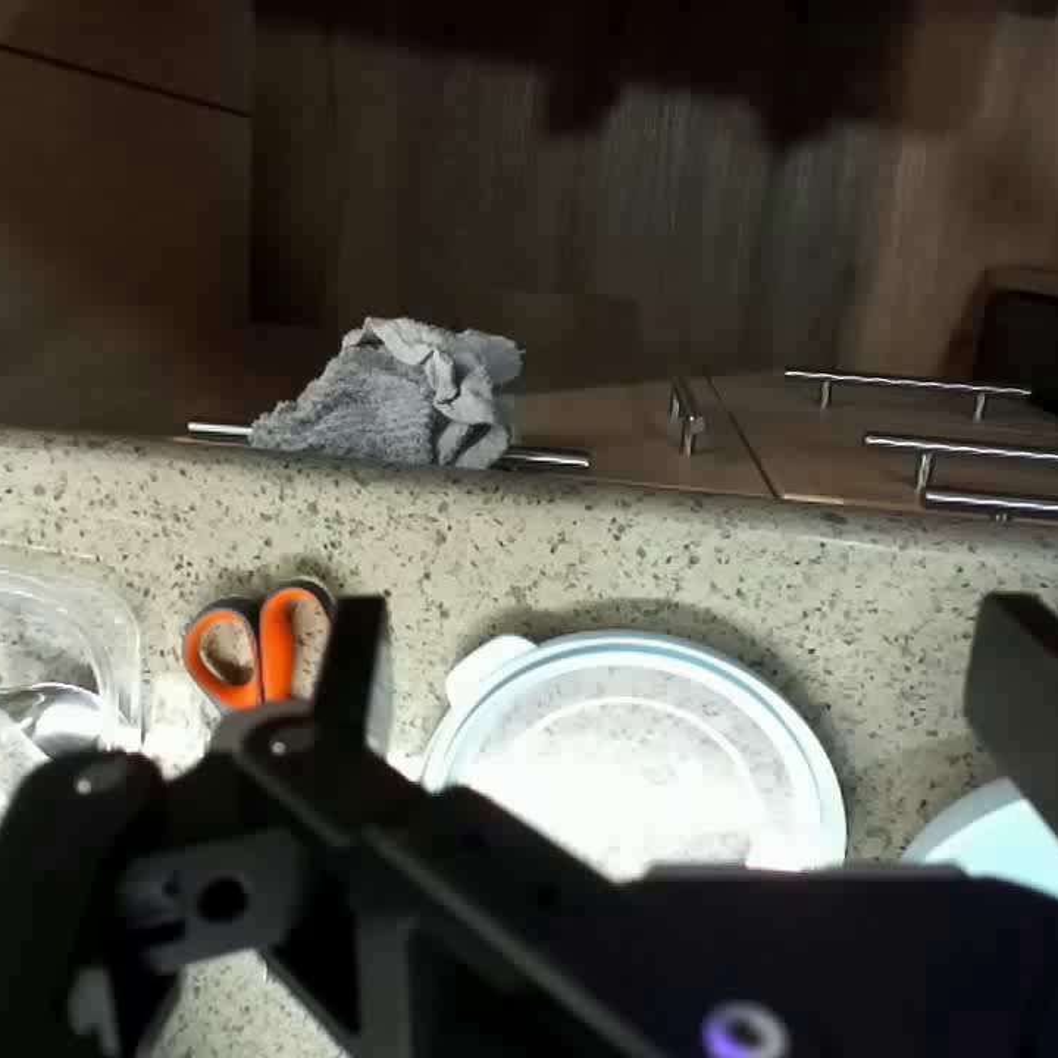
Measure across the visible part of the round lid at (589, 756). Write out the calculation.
Real span ≈ 16.9 cm
Opposite edges: (427, 767), (817, 743)
Span in pixels = sqrt((817 - 427)^2 + (767 - 743)^2) = 391 px
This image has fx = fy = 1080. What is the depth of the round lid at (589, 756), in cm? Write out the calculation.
Depth = focal length * real span / span in pixels = 1080 * 16.9 / 391 = 46.7 cm
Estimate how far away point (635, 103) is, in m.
1.191
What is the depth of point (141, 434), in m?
0.504
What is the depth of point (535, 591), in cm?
46.4
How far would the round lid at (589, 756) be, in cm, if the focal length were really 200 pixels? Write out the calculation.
Depth = focal length * real span / span in pixels = 200 * 16.9 / 391 = 8.6 cm
